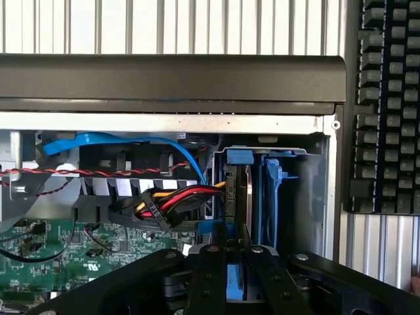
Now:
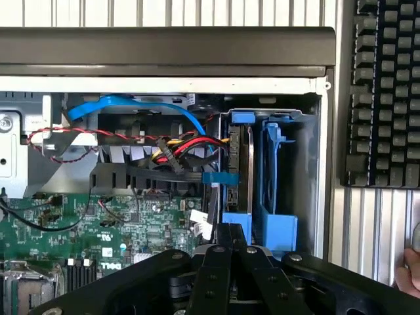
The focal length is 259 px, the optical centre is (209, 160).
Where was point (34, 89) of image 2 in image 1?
[1, 126]
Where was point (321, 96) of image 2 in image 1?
[329, 136]
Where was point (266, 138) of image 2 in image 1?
[265, 172]
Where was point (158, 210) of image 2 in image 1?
[149, 239]
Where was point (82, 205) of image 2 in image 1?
[67, 232]
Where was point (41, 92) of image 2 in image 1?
[9, 129]
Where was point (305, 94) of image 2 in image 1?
[311, 134]
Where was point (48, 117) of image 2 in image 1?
[17, 157]
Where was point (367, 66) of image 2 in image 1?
[373, 86]
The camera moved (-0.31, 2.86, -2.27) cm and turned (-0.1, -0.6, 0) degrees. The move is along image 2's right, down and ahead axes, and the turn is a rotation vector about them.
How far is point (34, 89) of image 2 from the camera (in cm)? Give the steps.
In image 1: (1, 126)
Lens distortion: small
Corrected for the turn = (1, 126) rotated by (0.1, 0.6, 0) degrees = (5, 126)
Parallax in y = 126 - 89 = 37 px
Pixels from centre = 126 - 160 = -34 px
Depth = (focal length · move down - pixels from centre · move ahead) / parallax = (259 · 2.86 - (-34) · (-2.27)) / 37 = (740.74 - 77.18) / 37 = 663.56 / 37 = 17.9 cm
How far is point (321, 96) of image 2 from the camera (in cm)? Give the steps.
In image 1: (329, 136)
Lens distortion: small
Corrected for the turn = (329, 136) rotated by (0.1, 0.6, 0) degrees = (332, 135)
Parallax in y = 135 - 96 = 39 px
Pixels from centre = 135 - 160 = -25 px
Depth = (focal length · move down - pixels from centre · move ahead) / parallax = (259 · 2.86 - (-25) · (-2.27)) / 39 = (740.74 - 56.75) / 39 = 683.99 / 39 = 17.5 cm
